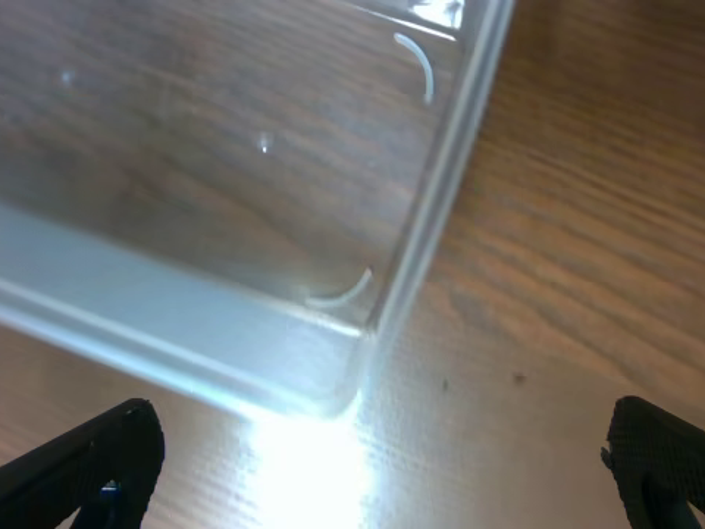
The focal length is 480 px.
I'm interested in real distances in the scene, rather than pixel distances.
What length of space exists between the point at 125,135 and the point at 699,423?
1.110 feet

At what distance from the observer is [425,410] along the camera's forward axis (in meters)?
0.252

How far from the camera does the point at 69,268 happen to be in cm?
28.0

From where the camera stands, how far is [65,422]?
0.287 metres

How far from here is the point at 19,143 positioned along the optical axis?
27.9 centimetres

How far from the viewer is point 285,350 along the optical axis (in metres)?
0.262

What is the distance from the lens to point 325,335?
0.258 m

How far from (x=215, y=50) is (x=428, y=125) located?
0.396 feet

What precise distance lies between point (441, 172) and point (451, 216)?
0.023 metres

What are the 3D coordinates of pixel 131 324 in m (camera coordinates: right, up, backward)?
(-0.085, -0.023, -0.187)

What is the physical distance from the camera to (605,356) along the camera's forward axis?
0.235 metres

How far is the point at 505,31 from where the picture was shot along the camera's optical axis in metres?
0.231

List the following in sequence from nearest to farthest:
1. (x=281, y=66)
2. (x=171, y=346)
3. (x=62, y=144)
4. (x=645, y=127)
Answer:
1. (x=171, y=346)
2. (x=645, y=127)
3. (x=281, y=66)
4. (x=62, y=144)

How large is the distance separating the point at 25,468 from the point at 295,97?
21.6cm

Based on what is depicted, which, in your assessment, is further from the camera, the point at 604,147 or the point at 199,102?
the point at 199,102

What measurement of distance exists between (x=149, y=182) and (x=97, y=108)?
5.1 centimetres

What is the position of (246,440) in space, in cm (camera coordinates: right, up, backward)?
(-5.9, -9.8, -27.0)

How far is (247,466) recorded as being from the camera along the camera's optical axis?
271mm

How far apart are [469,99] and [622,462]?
0.187 metres

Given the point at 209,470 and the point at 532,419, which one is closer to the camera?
the point at 532,419

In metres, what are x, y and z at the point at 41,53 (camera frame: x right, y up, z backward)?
(-0.173, 0.118, -0.273)

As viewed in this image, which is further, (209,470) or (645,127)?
(209,470)

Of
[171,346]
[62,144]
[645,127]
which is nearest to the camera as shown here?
[171,346]
